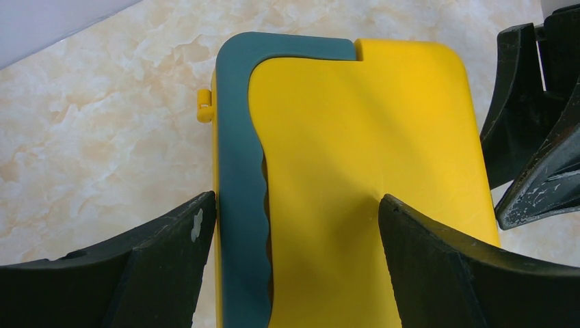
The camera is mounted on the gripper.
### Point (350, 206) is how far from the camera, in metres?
0.148 metres

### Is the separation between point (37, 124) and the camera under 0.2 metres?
no

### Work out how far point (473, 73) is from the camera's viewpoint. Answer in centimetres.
37.0 centimetres

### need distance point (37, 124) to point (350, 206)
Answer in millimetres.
302 millimetres

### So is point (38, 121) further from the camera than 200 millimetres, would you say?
yes

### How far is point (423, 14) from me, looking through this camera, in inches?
14.8 inches

